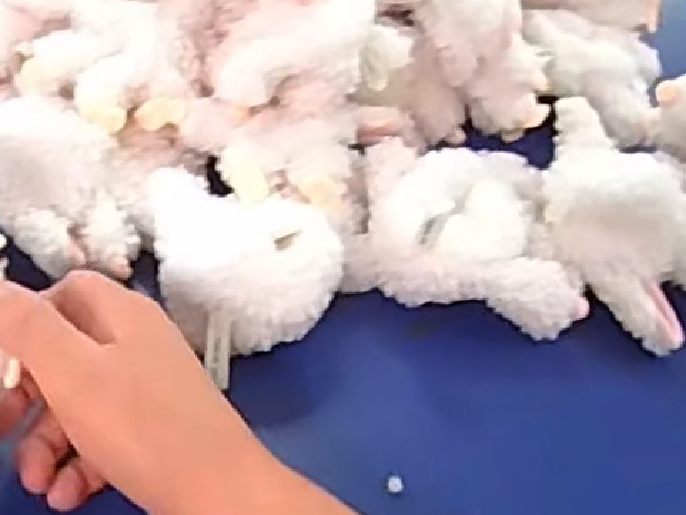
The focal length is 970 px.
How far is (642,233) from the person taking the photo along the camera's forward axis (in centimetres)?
49.6

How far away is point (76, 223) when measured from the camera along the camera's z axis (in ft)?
1.531

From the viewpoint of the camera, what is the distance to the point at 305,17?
0.471 meters

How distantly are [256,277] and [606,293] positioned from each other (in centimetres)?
18.1

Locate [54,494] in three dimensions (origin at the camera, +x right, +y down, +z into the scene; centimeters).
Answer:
(-11.5, 9.3, 38.5)

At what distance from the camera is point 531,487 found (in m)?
0.449

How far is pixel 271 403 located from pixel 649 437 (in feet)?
0.577

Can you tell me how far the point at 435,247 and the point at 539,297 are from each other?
58mm

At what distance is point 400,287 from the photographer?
0.485 m

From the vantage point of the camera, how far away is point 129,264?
18.48 inches

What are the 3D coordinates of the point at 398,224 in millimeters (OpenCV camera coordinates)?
(26, -17, 483)

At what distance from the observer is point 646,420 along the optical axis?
0.478 metres

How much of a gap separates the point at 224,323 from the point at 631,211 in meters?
0.207

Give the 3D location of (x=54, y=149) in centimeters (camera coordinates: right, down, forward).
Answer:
(-14.1, -5.3, 45.8)

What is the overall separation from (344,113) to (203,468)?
0.832 ft

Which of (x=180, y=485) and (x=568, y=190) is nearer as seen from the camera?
(x=180, y=485)

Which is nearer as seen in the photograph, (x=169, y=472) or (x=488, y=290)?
(x=169, y=472)

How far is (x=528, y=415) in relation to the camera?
0.469 m

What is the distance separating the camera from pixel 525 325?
491mm

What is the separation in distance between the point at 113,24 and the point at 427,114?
19.4 cm
